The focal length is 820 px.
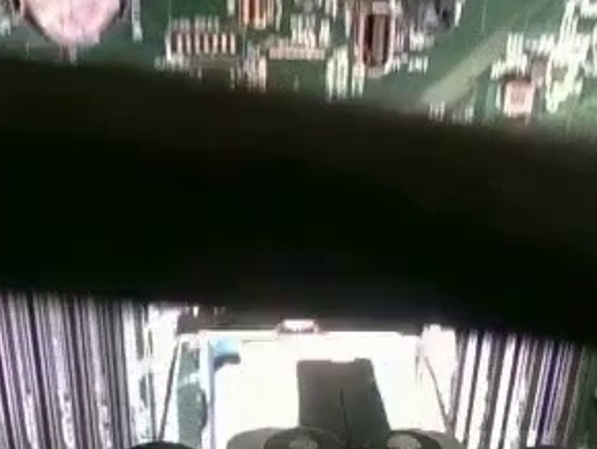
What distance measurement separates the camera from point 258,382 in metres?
0.219

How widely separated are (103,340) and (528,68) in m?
0.127

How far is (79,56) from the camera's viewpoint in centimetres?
18.0

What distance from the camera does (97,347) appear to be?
217mm

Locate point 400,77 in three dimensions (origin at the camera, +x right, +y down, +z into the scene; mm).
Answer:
(23, -34, 185)

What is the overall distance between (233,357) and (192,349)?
11 mm

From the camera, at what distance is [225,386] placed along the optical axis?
217 millimetres

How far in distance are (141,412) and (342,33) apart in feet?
0.390

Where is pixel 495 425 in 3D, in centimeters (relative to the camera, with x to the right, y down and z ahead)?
(5.5, 5.5, 23.5)

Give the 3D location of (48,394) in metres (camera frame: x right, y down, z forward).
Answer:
(-0.068, 0.046, 0.224)

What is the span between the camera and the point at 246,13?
176 mm

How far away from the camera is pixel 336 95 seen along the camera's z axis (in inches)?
7.34

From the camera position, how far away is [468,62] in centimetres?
18.4

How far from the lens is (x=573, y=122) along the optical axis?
18.8cm

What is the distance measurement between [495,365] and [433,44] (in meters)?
0.092

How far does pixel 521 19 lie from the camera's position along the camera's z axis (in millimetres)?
179
